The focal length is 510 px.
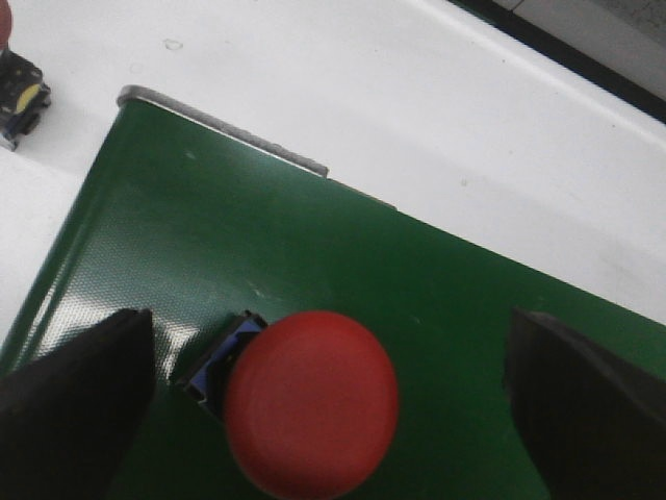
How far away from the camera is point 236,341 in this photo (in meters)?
0.156

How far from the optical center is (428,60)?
31.7 cm

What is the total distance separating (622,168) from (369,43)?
197 millimetres

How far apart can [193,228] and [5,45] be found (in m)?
0.094

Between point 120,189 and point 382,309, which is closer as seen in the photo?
point 120,189

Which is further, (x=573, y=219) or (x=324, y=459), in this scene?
(x=573, y=219)

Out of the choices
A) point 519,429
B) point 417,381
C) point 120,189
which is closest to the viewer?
point 519,429

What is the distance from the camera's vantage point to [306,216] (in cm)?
19.2

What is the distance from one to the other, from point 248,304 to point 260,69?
0.489 feet

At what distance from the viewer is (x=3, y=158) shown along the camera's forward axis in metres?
0.224

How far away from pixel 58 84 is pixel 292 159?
4.97 inches

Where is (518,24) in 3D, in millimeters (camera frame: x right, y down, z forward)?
(124, -136, 345)

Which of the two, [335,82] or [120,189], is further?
[335,82]

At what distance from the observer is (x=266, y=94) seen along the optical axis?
0.898ft

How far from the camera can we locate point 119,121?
180mm

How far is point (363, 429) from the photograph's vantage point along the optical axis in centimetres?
11.1

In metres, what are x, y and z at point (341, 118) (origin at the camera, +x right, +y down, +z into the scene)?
(0.004, -0.061, 0.286)

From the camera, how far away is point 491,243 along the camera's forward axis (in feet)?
0.992

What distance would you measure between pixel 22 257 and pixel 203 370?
117 mm

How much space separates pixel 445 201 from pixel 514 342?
0.202m

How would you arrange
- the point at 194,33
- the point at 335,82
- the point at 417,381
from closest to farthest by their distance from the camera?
the point at 417,381
the point at 194,33
the point at 335,82

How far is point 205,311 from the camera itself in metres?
0.173

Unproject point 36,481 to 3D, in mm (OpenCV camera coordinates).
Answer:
(-38, 33, 66)
